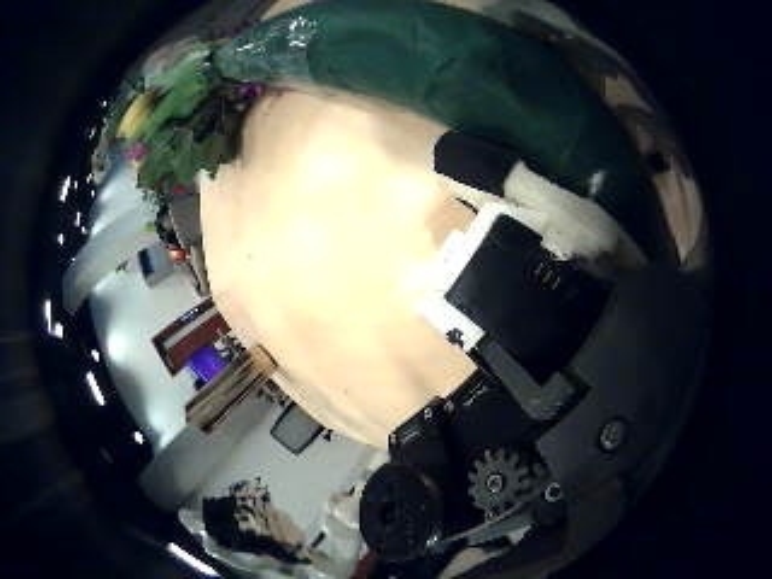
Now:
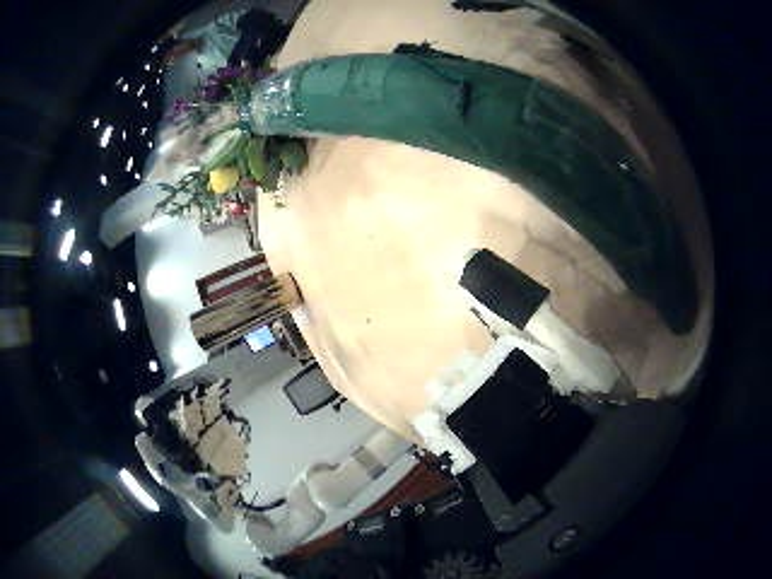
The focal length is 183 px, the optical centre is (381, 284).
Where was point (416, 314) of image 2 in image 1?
[385, 391]
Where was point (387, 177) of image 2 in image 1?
[350, 325]
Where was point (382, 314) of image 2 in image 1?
[361, 388]
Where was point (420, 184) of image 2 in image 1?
[375, 337]
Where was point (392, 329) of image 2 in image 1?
[370, 395]
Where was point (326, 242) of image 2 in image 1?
[303, 340]
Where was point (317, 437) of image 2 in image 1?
[318, 471]
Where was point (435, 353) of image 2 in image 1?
[403, 407]
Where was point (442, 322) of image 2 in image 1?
[402, 395]
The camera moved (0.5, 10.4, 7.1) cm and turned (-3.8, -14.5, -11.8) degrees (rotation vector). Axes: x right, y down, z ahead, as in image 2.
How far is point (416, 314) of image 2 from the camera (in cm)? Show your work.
In image 1: (385, 391)
Lens distortion: too large to triangulate
Depth ≈ 15.4 cm
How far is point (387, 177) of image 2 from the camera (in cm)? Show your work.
In image 1: (350, 325)
Lens distortion: too large to triangulate
Depth ≈ 11.9 cm
